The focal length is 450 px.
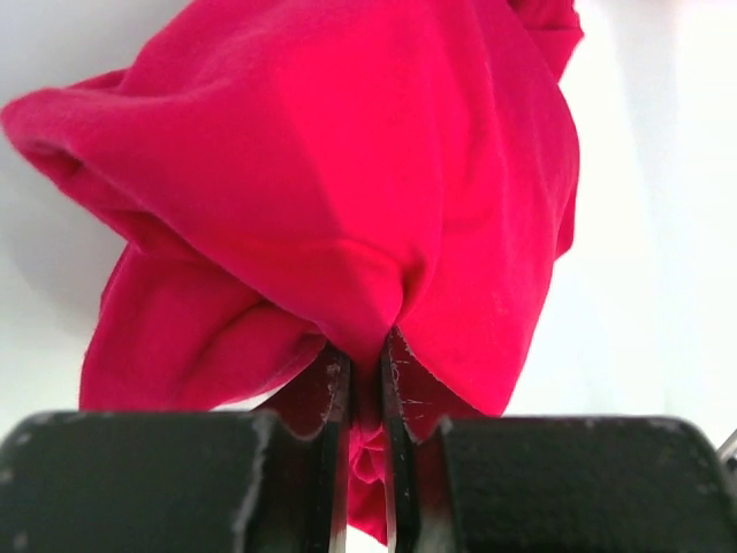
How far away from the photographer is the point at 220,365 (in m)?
0.133

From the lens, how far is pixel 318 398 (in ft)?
0.279

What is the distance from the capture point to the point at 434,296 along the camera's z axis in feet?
0.547

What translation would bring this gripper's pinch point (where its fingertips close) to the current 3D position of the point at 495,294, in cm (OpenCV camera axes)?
(5.6, -1.1, 3.8)

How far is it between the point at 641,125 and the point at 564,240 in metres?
0.090

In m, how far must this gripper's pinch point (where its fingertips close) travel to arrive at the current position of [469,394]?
0.059

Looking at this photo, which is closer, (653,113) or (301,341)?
(301,341)

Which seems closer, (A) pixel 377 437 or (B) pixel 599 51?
(A) pixel 377 437

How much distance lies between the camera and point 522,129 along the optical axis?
0.202m

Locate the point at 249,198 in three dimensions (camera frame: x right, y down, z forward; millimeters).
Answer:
(-32, -21, 120)

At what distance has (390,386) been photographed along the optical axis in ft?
0.300

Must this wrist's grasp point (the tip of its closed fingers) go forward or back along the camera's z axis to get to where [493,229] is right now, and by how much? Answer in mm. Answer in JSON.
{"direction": "forward", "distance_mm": 37}

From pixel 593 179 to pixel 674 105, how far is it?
0.083 metres

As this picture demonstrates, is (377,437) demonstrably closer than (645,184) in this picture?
Yes

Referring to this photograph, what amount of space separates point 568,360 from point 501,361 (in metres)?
0.117

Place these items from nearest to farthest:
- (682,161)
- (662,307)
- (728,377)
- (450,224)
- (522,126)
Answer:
(450,224) → (522,126) → (682,161) → (662,307) → (728,377)

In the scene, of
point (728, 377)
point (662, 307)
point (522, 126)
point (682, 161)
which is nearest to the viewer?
point (522, 126)

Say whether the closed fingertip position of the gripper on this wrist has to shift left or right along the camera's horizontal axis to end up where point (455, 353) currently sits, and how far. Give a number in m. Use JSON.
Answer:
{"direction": "right", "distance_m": 0.036}

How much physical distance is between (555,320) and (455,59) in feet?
0.546

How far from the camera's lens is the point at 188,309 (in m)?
0.131

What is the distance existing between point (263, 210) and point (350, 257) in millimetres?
27

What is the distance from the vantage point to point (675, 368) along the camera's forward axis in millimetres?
353

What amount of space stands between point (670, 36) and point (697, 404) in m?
0.302

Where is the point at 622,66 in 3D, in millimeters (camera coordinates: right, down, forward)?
(144, -119, 249)

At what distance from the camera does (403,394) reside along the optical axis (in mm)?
87

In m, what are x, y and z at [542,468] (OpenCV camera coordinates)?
(0.012, 0.013, 0.032)

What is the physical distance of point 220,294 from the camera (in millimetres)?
133
